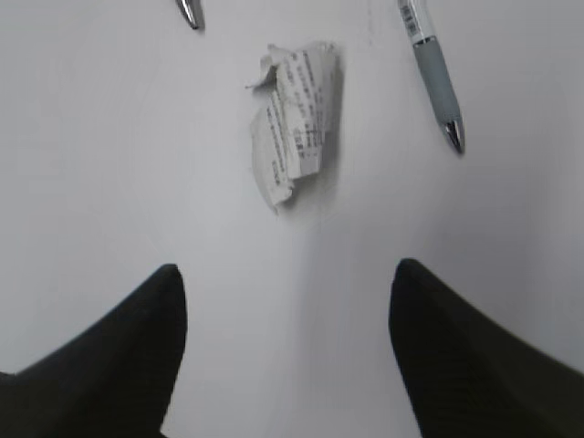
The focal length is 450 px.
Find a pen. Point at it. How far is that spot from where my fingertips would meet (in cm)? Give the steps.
Where the fingertips would meet: at (289, 295), depth ≈ 12.1 cm
Pen: at (424, 57), depth ≈ 20.8 cm
Ahead = object depth - fingertip depth = 20.8 - 12.1 = 8.7 cm
Right of the fingertips ≈ 6.2 cm
Down from the fingertips ≈ -9.2 cm
Straight-line distance = √(ahead² + right² + down²) = √(8.7² + 6.2² + (-9.2)²) = 14.1 cm
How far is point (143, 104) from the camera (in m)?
0.228
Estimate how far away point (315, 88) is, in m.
0.186
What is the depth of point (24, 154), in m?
0.236
